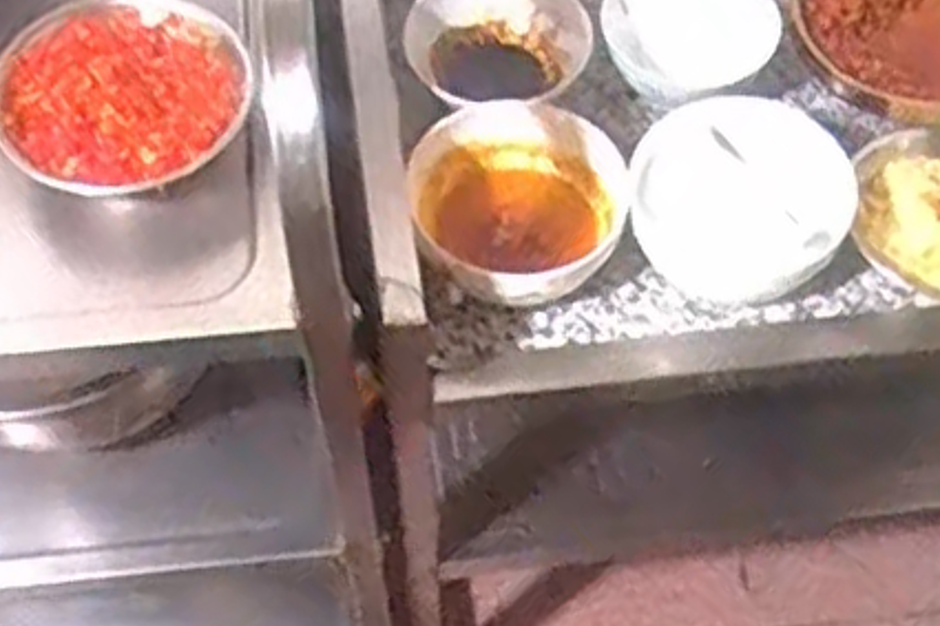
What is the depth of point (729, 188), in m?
0.85
